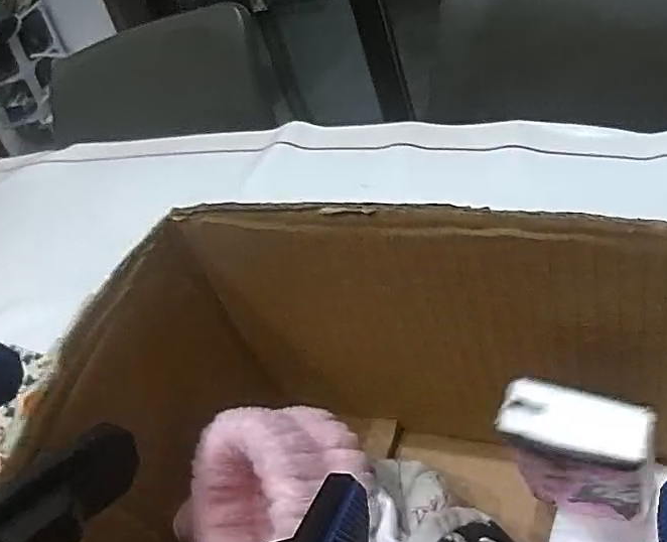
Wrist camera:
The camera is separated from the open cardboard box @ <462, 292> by 8 inches.
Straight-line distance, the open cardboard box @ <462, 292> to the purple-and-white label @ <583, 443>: 3 inches.
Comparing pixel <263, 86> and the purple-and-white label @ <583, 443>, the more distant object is pixel <263, 86>.
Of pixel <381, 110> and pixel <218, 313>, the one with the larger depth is pixel <381, 110>.
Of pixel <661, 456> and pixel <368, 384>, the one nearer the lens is pixel <661, 456>.
